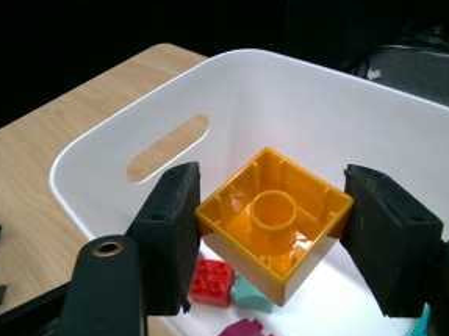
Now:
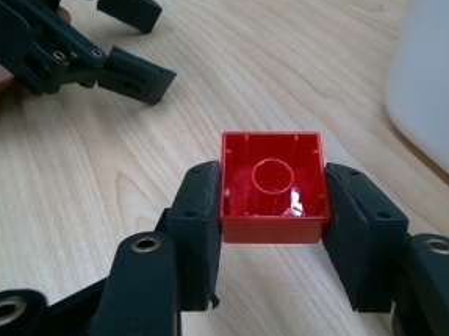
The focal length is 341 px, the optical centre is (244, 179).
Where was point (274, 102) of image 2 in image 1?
hidden
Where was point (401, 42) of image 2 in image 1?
hidden
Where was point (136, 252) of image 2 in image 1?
on the gripper
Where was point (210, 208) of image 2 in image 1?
on the gripper
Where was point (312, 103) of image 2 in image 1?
hidden
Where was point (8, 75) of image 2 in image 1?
out of view
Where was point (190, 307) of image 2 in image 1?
on the gripper
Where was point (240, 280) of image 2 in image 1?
out of view
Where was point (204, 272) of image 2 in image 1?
on the gripper
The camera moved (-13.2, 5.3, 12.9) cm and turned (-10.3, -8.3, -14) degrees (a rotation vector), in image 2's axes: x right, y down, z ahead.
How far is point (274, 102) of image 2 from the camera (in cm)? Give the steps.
Match in image 1: hidden, so can't triangulate
Estimated depth ≈ 20.7 cm
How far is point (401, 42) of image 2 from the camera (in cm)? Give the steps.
Match in image 1: hidden, so can't triangulate
Estimated depth ≈ 15.2 cm
